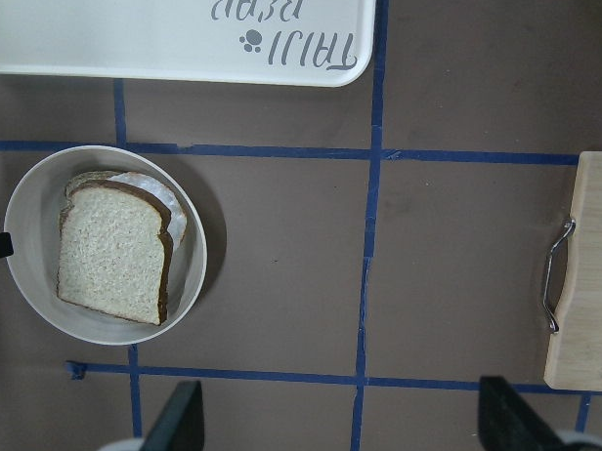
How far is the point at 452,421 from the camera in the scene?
0.486 meters

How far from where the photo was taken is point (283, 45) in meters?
0.413

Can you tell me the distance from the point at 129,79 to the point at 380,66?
235mm

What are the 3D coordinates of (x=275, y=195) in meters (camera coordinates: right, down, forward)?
(-0.025, -0.029, 0.445)

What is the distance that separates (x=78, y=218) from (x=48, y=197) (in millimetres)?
57

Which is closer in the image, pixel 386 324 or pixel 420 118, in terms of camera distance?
pixel 420 118

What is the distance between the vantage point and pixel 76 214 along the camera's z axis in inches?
16.62

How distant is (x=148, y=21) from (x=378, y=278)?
1.070 feet

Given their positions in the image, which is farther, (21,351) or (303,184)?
(21,351)

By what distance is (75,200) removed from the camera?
1.371ft

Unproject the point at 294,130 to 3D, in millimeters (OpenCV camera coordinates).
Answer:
(-6, -90, 430)

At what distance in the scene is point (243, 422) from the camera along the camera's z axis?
50.1 cm

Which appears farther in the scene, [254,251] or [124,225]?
[254,251]

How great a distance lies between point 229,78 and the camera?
41.9 centimetres

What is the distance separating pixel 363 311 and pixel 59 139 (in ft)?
1.139

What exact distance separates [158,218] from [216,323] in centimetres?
13.6

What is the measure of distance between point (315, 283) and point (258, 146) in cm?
14.8

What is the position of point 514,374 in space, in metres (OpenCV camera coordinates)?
(0.222, 0.155, 0.470)

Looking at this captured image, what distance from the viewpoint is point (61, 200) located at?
459mm

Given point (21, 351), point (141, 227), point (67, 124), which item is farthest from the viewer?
point (21, 351)

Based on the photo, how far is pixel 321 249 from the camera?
1.489 ft

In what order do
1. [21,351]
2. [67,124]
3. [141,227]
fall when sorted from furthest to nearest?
[21,351] > [67,124] > [141,227]

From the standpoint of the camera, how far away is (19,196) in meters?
0.434
